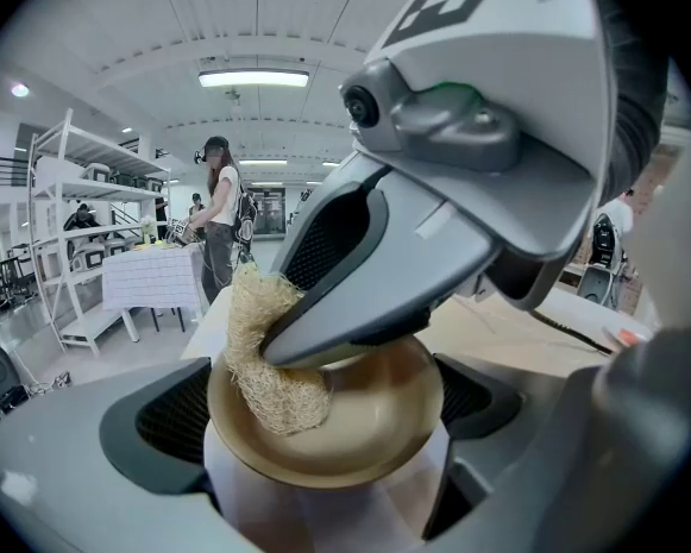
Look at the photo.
Question: Tell me if the standing person located at x=218, y=217 is farther away than the spot at pixel x=263, y=139. Answer yes or no.
Answer: no

Question: Of the spot at pixel x=187, y=264 and the spot at pixel x=217, y=282, is the latter farther from the camera? Answer yes or no.
Answer: yes

Question: Estimate how far from the lens the spot at pixel x=215, y=256 is. I need it in m. Reply in plain English.
Answer: Around 1.06 metres.

Question: please estimate depth for the spot at pixel x=344, y=117
I need it in m. Reply in plain English.
Answer: Roughly 2.68 metres.

Question: Compute the norm of the vector from the standing person located at x=218, y=217 to the spot at pixel x=187, y=264. I need it in m. Reply in plain English.
Answer: 0.39 metres or so.

Question: i need the depth for the spot at pixel x=175, y=320
I need it in m. Reply in plain English.
Answer: 1.34 metres.

Question: Depth of the spot at pixel x=243, y=119 from the viewer (m)? Reply in plain English.
Answer: Around 2.32 metres.

